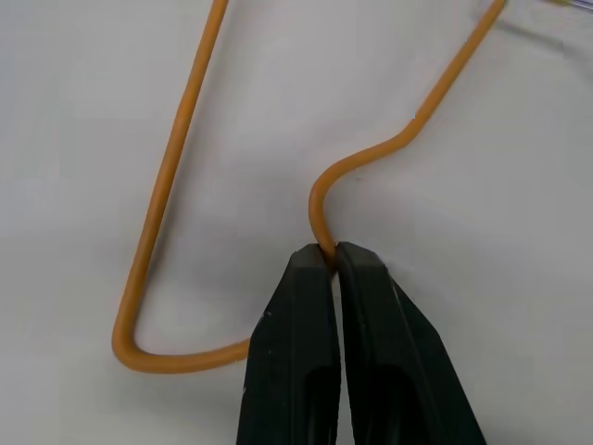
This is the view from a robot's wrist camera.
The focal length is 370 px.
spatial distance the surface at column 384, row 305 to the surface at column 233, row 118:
7.0 cm
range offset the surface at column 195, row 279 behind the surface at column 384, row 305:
3.0 cm
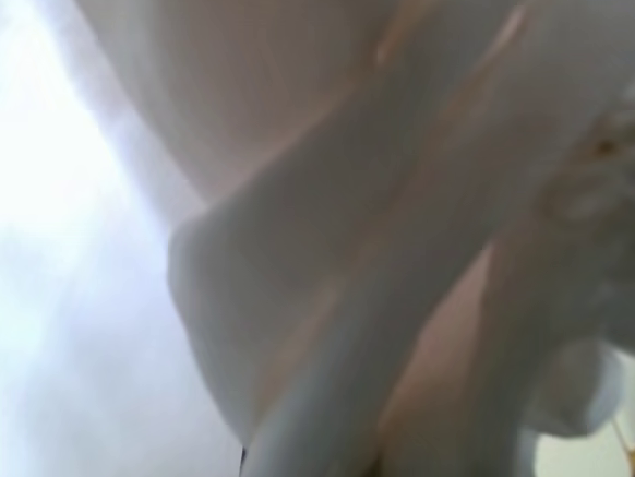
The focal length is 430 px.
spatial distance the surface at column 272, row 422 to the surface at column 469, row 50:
8.4 cm
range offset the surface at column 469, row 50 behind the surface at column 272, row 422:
2.9 cm
